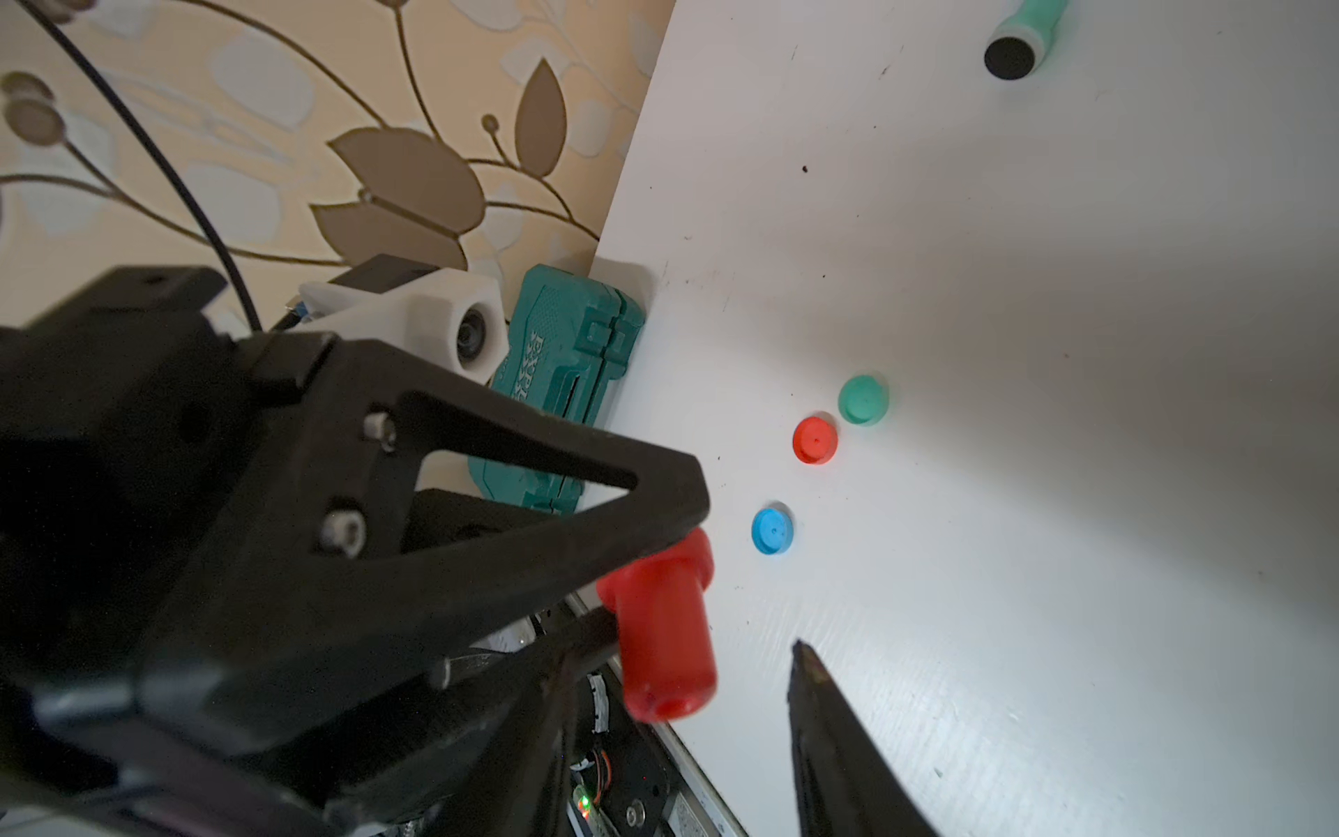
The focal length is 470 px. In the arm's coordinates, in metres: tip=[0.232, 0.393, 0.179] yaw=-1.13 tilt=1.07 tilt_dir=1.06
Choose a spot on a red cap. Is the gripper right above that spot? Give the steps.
Red cap: pixel (816, 434)
Spot straight below the gripper: (692, 675)
Gap right in the picture ≈ -0.061 m (as if seen from straight overhead; perspective puts the point's pixel right of the landing spot)
Gap up in the picture ≈ 0.095 m
Picture right, in the arm's axes = (cos(yaw), sin(yaw)) = (cos(-1.13), sin(-1.13)) = (0.427, -0.904)
Picture up, in the arm's axes = (-sin(yaw), cos(yaw)) = (0.904, 0.427)
Move = gap right · picture right + gap up · picture up = -0.061 · (0.427, -0.904) + 0.095 · (0.904, 0.427) = (0.060, 0.096) m
Target = tip + move = (0.232, 0.393) + (0.060, 0.096) = (0.292, 0.489) m
Distance to move = √(0.060² + 0.096²) = 0.113 m
Lined up (within 0.02 m)? 0.113 ≥ 0.02, so no
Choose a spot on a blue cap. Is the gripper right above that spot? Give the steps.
Blue cap: pixel (774, 530)
Spot straight below the gripper: (692, 675)
Gap right in the picture ≈ -0.094 m (as if seen from straight overhead; perspective puts the point's pixel right of the landing spot)
Gap up in the picture ≈ 0.045 m
Picture right, in the arm's axes = (cos(yaw), sin(yaw)) = (cos(-1.13), sin(-1.13)) = (0.427, -0.904)
Picture up, in the arm's axes = (-sin(yaw), cos(yaw)) = (0.904, 0.427)
Move = gap right · picture right + gap up · picture up = -0.094 · (0.427, -0.904) + 0.045 · (0.904, 0.427) = (0.001, 0.104) m
Target = tip + move = (0.232, 0.393) + (0.001, 0.104) = (0.233, 0.497) m
Distance to move = √(0.001² + 0.104²) = 0.104 m
Lined up (within 0.02 m)? 0.104 ≥ 0.02, so no
